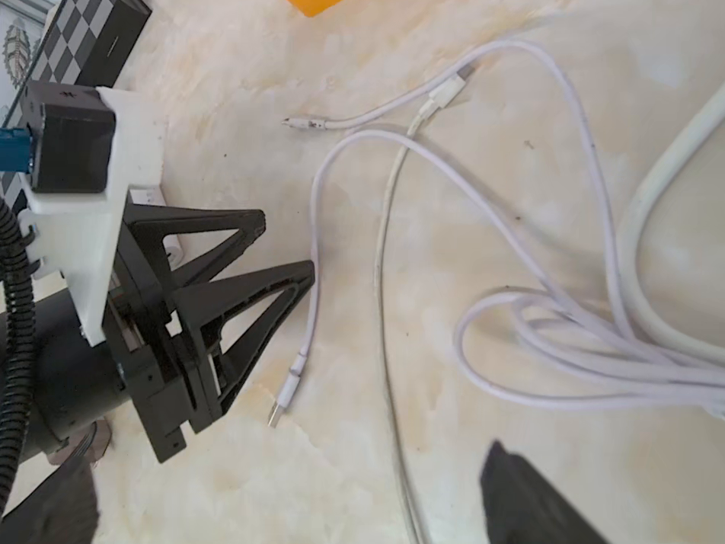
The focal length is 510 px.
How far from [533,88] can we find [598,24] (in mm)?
35

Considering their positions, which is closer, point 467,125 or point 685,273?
point 685,273

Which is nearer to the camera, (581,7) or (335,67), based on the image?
(581,7)

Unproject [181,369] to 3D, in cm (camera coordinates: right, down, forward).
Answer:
(-7.6, 3.7, 21.1)

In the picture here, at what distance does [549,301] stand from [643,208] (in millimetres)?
48

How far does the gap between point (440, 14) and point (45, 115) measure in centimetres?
21.4

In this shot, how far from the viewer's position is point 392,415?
0.256 meters

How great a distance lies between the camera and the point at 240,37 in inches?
15.00

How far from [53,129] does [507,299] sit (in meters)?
0.187

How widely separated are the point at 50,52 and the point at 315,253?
46.4cm

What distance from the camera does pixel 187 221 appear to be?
248 millimetres

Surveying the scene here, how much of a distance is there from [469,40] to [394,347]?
5.99 inches

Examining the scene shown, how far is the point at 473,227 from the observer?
0.248 m

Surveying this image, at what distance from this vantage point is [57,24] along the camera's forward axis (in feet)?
1.749

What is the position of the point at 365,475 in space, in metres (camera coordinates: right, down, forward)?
(-0.001, 0.089, 0.261)

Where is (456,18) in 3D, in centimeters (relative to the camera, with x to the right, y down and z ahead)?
(5.0, -12.8, 27.0)

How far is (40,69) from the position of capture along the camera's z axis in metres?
0.537

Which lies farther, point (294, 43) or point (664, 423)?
point (294, 43)

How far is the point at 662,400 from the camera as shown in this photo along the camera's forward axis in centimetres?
19.9

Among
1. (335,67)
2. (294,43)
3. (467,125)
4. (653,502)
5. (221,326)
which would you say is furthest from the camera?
(294,43)

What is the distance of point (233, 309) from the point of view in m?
0.228

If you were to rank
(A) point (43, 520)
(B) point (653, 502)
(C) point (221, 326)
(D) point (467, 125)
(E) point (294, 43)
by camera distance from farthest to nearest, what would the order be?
(E) point (294, 43), (D) point (467, 125), (C) point (221, 326), (B) point (653, 502), (A) point (43, 520)

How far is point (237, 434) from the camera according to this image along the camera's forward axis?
0.314 meters
